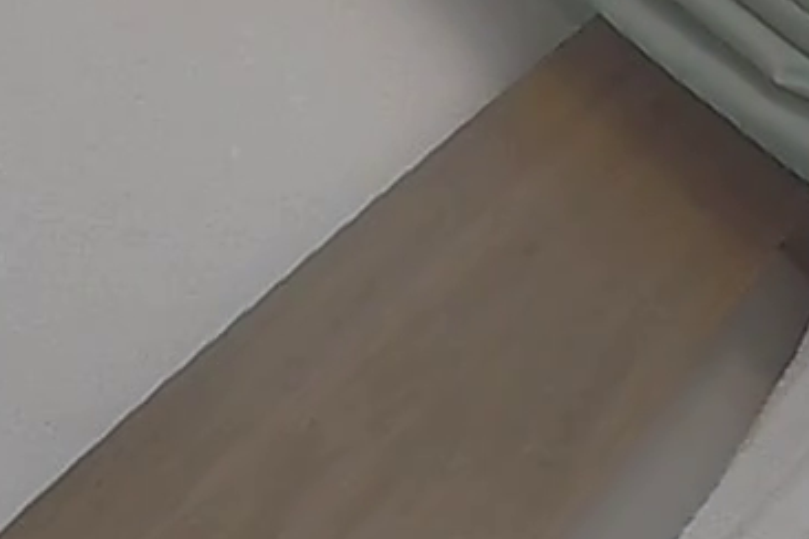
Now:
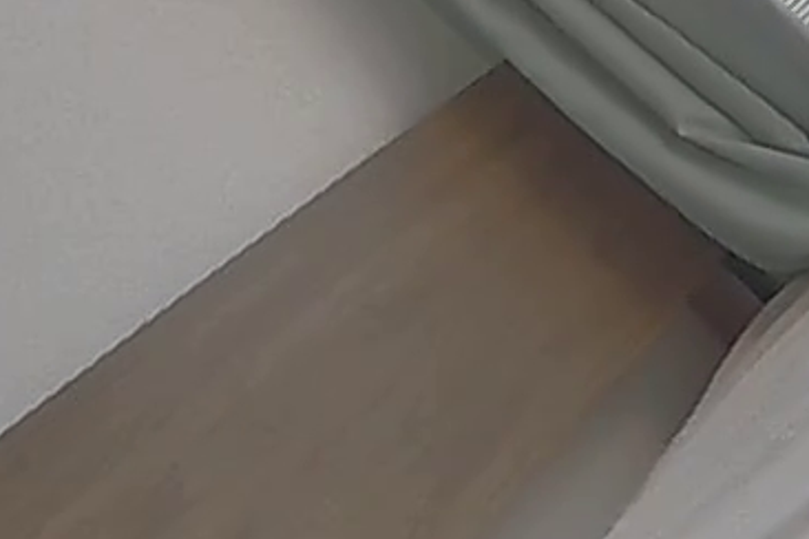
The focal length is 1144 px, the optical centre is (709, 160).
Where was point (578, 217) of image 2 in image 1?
[674, 167]
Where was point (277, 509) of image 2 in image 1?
[413, 459]
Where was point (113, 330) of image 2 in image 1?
[242, 295]
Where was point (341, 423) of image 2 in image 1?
[467, 374]
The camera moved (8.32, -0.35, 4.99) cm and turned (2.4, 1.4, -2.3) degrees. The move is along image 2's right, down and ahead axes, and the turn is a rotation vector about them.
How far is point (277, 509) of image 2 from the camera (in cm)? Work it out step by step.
In image 1: (413, 459)
Lens distortion: too large to triangulate
Depth by eye ≈ 106.5 cm
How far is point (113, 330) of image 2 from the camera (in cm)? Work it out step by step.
In image 1: (242, 295)
Lens distortion: too large to triangulate
Depth by eye ≈ 109.2 cm
